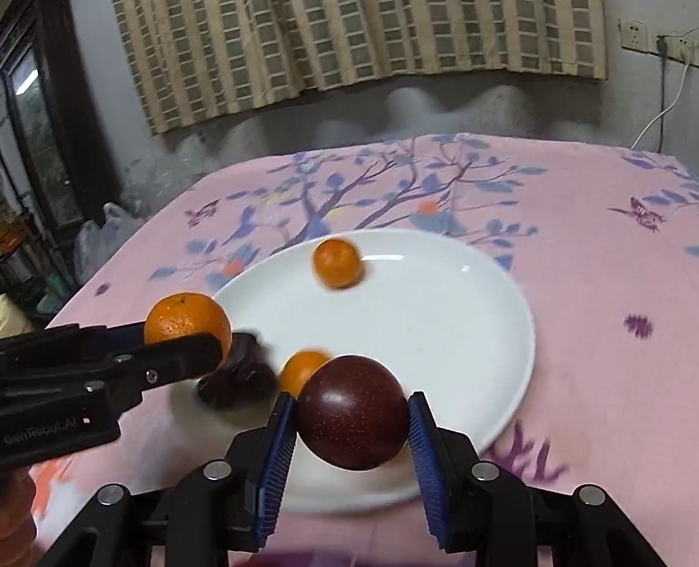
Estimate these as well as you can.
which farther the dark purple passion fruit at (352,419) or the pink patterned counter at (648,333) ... pink patterned counter
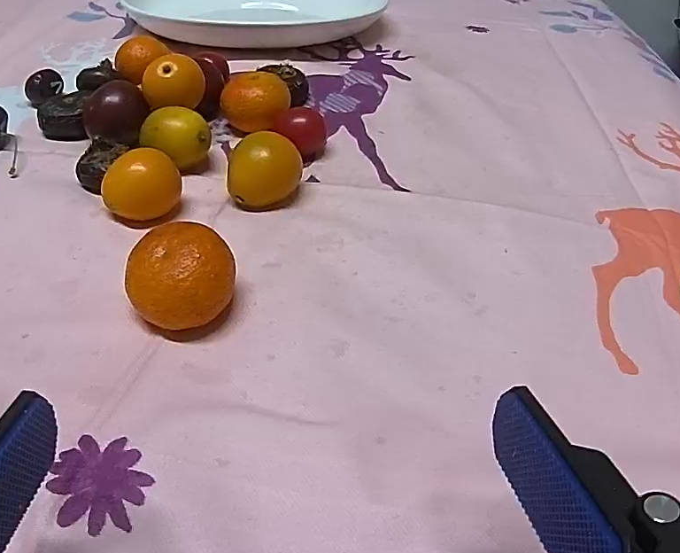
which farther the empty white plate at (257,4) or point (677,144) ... empty white plate at (257,4)
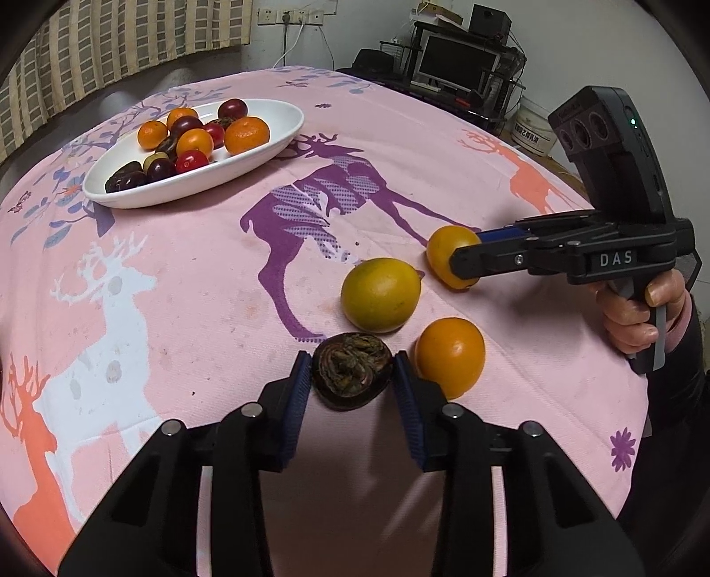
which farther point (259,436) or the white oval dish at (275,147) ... white oval dish at (275,147)
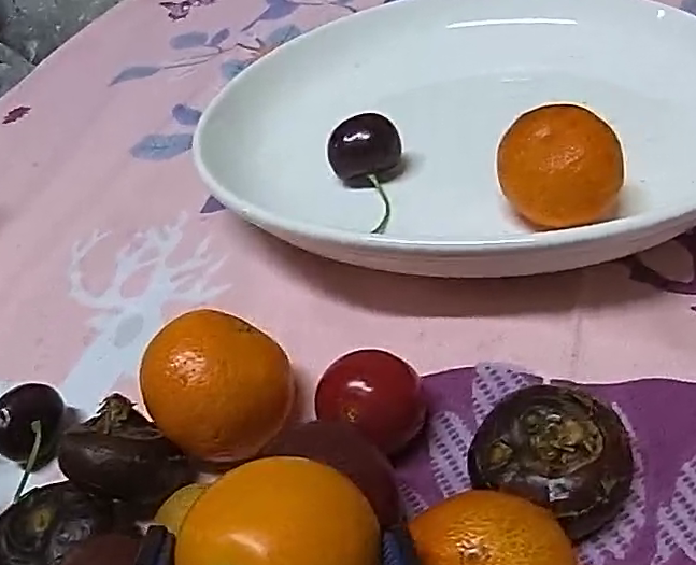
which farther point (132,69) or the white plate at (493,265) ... point (132,69)
